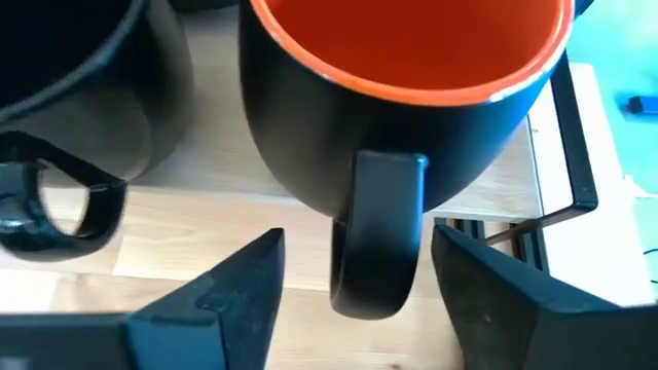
To bring the handle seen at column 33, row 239 to the horizontal middle of the image, push it to the right.
Compared with the black mug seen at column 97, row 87, the jaws are further to the right in the image.
best vertical move in the frame to get closer to the black mug: up
For the handle versus the black mug in the camera frame, the vertical direction is down.
